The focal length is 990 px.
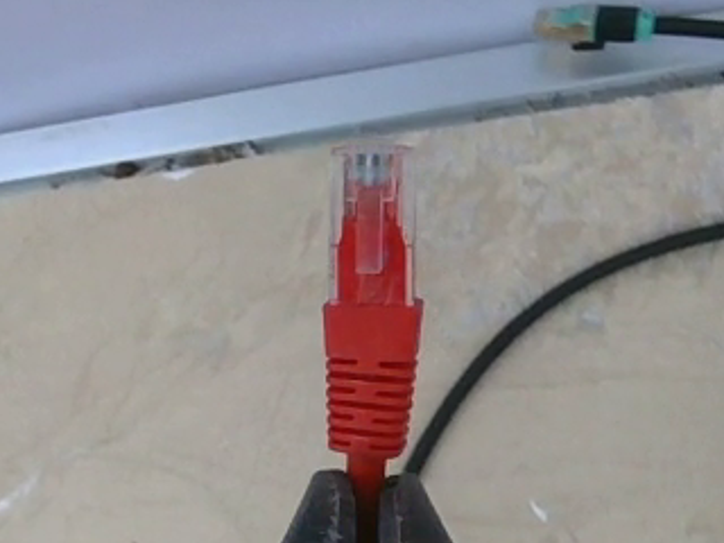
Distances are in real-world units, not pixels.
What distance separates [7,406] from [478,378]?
179mm

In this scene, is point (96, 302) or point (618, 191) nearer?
point (618, 191)

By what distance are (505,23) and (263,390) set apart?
16.4 centimetres

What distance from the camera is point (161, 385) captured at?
14.35 inches

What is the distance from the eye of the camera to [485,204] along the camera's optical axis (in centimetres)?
36.0

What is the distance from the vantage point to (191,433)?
358 millimetres

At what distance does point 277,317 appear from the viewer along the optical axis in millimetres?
363

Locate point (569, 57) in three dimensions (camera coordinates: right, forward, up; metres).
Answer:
(0.077, 0.376, 0.079)

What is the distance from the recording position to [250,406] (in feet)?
1.169

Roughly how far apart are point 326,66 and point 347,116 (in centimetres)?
2.4

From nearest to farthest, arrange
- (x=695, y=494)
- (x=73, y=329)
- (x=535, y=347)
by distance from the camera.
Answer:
(x=695, y=494), (x=535, y=347), (x=73, y=329)

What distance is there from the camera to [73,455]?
0.364 metres

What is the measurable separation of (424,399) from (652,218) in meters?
0.102

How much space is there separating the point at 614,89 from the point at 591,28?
23 millimetres

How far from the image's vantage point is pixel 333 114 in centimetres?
38.6

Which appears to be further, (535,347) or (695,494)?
(535,347)

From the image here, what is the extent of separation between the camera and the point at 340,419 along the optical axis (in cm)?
13.7

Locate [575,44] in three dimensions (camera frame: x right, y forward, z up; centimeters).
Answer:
(8.0, 37.5, 8.3)

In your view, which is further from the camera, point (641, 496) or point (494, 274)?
point (494, 274)

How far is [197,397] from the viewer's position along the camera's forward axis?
361 mm

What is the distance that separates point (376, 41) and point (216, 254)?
101 mm

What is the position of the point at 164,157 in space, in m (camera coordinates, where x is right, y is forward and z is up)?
(-0.077, 0.393, 0.044)

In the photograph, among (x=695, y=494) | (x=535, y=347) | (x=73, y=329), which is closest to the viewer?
(x=695, y=494)
